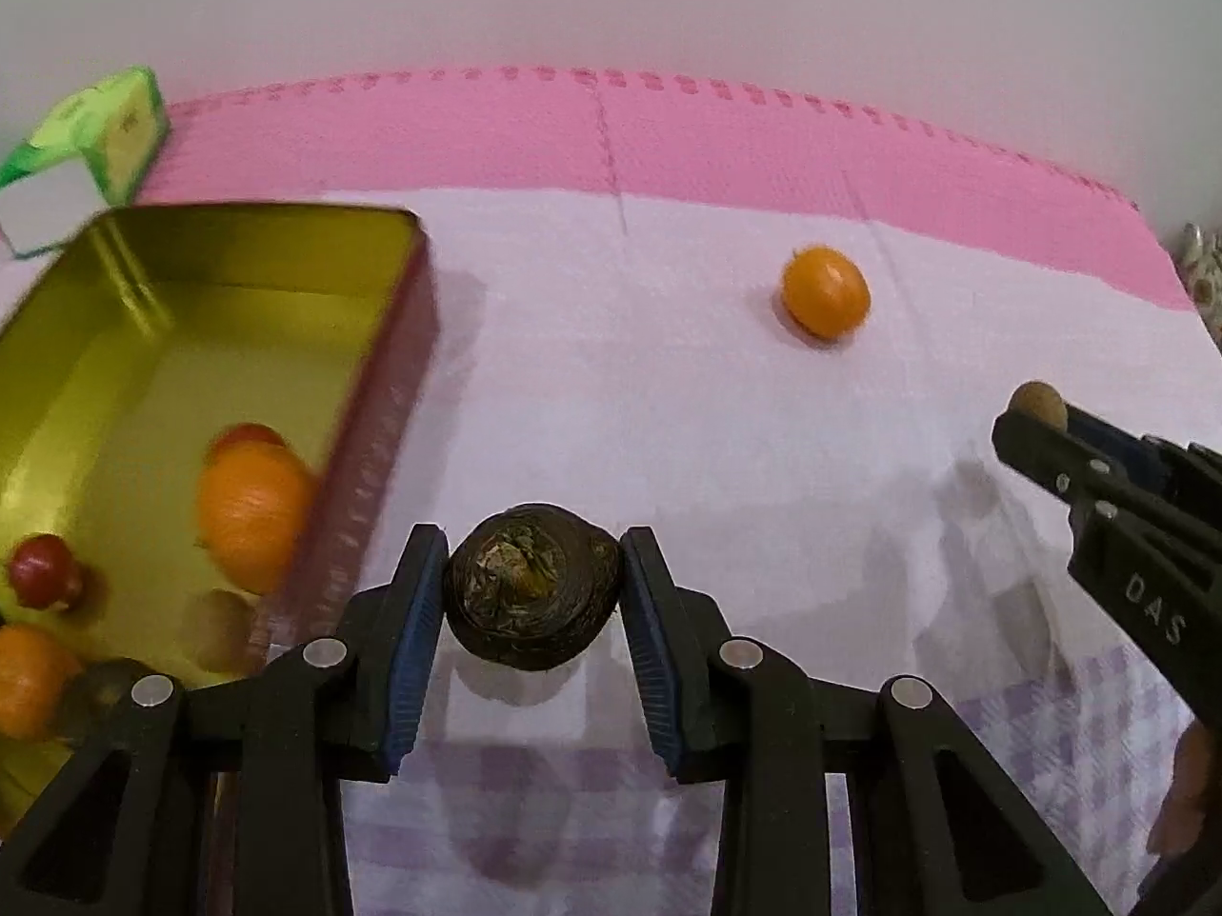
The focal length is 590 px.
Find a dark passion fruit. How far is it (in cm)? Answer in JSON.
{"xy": [529, 587], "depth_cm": 10.3}
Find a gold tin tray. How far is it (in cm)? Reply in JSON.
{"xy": [174, 322], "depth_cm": 23.1}
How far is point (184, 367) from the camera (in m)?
0.215
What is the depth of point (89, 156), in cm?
24.8
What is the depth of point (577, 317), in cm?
23.3
